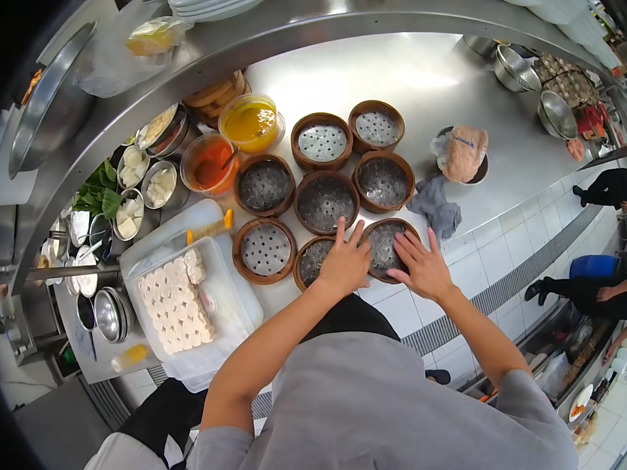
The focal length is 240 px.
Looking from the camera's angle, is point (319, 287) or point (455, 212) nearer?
point (319, 287)

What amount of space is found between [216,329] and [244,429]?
0.344 meters

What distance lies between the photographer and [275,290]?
0.553m

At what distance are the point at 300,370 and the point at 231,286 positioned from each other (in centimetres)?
25.5

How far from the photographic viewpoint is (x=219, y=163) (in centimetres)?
55.9

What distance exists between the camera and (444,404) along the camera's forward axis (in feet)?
0.631

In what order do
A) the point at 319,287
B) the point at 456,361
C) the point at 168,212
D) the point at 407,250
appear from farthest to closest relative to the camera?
the point at 456,361, the point at 168,212, the point at 407,250, the point at 319,287

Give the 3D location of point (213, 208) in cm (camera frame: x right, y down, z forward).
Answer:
(-24.9, -6.7, 56.4)

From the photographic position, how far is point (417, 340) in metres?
1.265

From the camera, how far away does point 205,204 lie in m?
0.566

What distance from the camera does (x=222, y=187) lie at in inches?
22.85

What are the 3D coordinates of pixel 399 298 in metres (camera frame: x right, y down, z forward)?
(0.529, 0.392, 1.397)

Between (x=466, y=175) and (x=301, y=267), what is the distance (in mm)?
459

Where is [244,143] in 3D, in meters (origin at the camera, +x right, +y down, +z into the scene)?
(-0.167, -0.216, 0.526)

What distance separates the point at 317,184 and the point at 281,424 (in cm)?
47.7

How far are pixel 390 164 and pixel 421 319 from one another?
1144 millimetres

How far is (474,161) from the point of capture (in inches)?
19.10

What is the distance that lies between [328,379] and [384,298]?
117.1 cm

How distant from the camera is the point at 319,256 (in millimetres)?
537

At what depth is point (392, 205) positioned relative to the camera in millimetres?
547

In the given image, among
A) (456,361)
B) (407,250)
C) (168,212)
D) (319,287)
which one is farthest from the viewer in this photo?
(456,361)

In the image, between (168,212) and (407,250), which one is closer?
(407,250)
